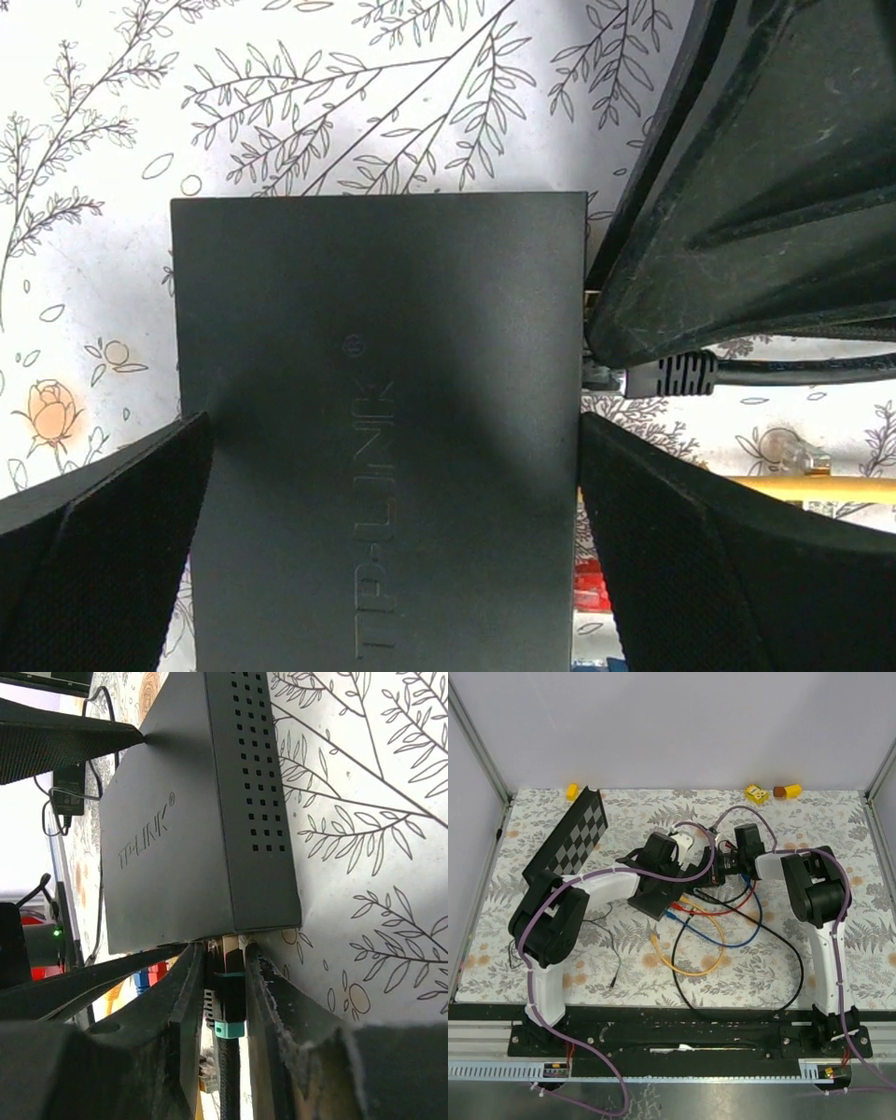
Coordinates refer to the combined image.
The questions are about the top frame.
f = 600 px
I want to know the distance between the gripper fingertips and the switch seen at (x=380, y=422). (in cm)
0.8 cm

